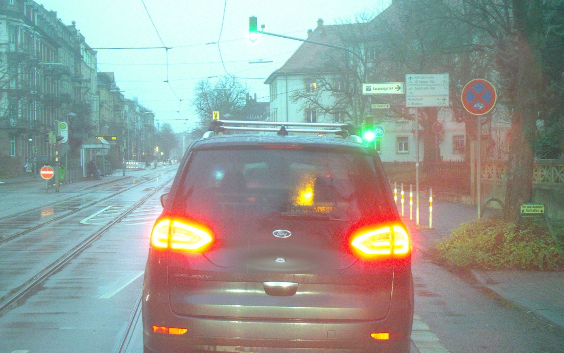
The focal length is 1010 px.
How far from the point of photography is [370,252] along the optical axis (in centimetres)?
620

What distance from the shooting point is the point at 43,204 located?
4649cm

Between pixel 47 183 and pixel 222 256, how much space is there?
4178cm

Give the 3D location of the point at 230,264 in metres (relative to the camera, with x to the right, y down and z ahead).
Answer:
(-0.30, 0.55, 6.13)

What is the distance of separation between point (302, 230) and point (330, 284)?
1.21ft

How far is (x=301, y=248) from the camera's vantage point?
6117mm

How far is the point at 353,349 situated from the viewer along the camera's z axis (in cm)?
605

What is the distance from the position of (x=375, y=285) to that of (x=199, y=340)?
1125 millimetres

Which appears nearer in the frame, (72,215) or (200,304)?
(200,304)

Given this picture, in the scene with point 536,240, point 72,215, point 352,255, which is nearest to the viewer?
point 352,255

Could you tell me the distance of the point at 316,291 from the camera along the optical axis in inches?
240

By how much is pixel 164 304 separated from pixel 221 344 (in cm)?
43

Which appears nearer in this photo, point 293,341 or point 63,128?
point 293,341

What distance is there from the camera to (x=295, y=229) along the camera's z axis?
6.18 meters

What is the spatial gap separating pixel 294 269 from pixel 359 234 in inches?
17.7

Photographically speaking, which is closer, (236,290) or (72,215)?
(236,290)

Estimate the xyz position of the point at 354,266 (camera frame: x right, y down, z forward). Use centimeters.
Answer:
(46, 57, 615)

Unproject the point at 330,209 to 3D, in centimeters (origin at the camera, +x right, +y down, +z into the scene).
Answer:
(31, 22, 617)

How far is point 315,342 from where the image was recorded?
6057 mm

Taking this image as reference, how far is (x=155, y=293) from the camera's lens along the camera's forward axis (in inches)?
245

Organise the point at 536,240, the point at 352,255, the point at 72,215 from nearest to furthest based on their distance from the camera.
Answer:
the point at 352,255, the point at 536,240, the point at 72,215

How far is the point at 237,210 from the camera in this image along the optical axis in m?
6.20

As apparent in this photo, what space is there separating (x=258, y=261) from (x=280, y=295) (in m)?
0.24
